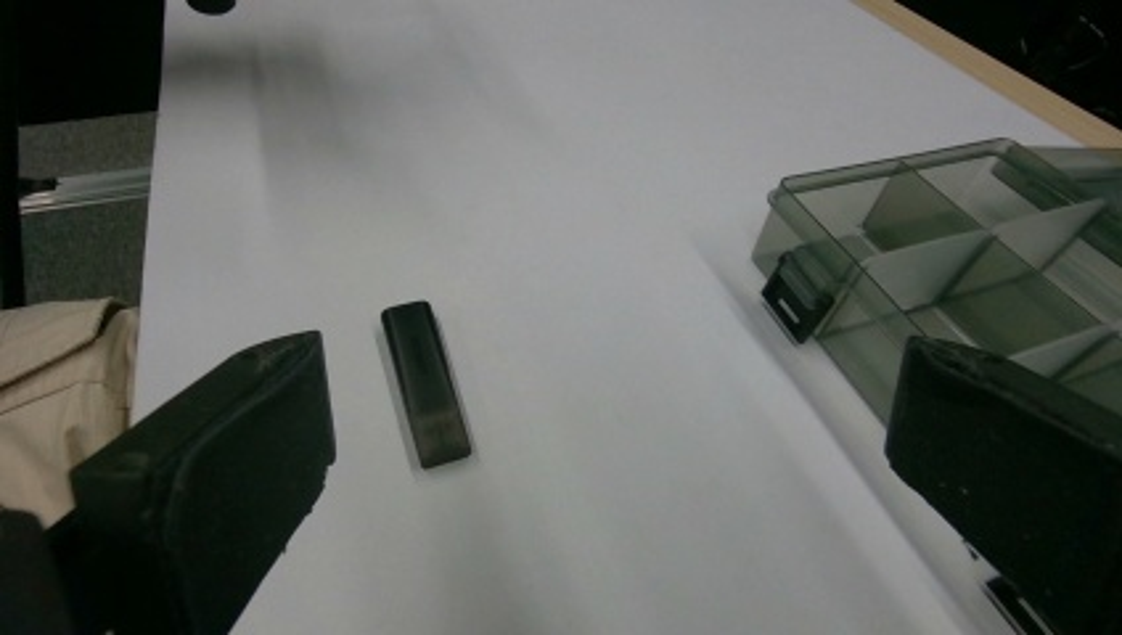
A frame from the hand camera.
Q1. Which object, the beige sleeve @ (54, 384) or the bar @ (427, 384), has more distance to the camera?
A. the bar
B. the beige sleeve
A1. B. the beige sleeve

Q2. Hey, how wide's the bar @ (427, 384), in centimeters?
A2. 1.7 cm.

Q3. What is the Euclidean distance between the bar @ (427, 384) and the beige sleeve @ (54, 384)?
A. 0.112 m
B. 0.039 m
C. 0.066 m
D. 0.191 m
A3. D. 0.191 m

